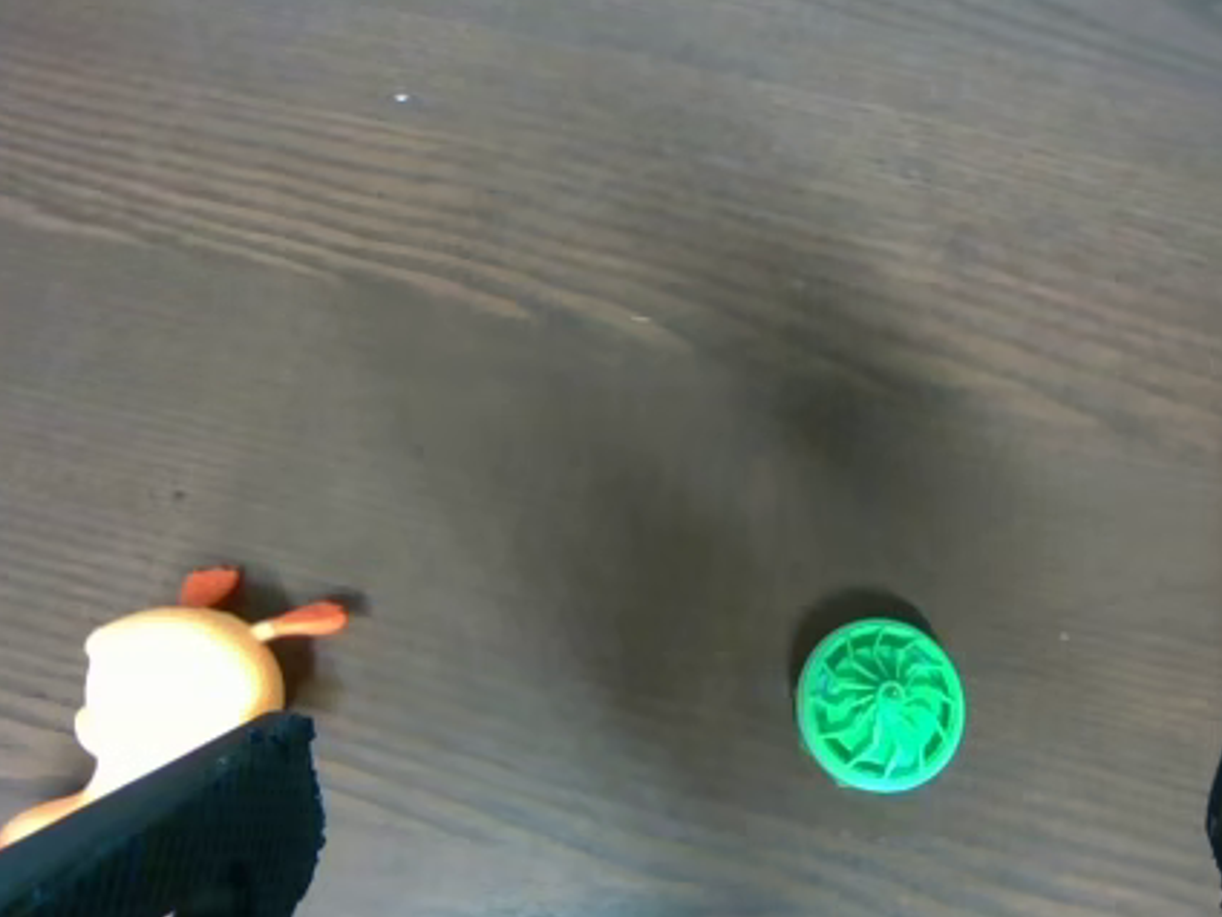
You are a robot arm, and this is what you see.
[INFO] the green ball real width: 5 centimeters
